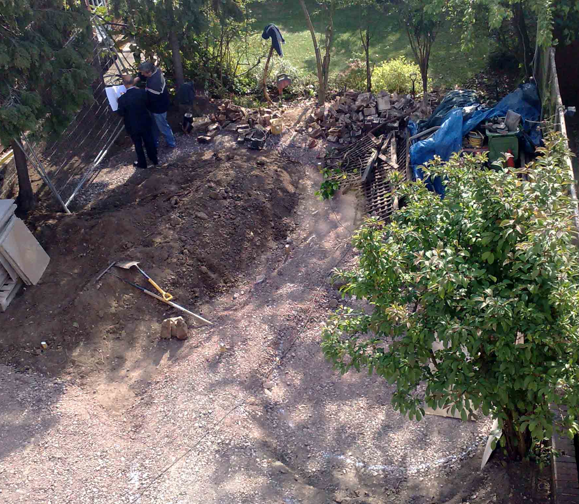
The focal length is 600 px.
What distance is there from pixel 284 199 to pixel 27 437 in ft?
18.1

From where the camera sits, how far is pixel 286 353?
7388mm

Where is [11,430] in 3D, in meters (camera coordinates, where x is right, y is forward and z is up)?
(-2.95, 6.26, -1.89)

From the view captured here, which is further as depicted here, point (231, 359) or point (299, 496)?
point (231, 359)

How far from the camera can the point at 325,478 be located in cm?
591

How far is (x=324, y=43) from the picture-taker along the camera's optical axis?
1590 cm

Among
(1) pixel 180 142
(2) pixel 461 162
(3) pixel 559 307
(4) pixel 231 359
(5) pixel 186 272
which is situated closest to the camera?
(3) pixel 559 307

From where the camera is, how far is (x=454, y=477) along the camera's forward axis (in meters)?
5.83

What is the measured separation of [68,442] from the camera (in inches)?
243

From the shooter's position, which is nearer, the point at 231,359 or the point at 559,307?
the point at 559,307

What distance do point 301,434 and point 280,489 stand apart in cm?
84

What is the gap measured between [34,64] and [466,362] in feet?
22.9

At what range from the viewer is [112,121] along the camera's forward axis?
11.7 metres

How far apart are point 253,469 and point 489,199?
338cm

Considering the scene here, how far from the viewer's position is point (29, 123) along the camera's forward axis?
7.85 meters

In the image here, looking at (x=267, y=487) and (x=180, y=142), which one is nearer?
(x=267, y=487)

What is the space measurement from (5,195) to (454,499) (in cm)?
833

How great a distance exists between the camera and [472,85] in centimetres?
1313

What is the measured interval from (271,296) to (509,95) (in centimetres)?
547

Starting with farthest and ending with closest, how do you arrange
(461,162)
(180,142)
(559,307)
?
(180,142), (461,162), (559,307)

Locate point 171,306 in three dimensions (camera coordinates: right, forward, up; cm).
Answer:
(-161, 808, -74)

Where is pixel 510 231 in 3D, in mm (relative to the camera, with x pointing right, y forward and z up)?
(1482, 4071, 136)

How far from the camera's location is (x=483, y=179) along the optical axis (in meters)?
4.49
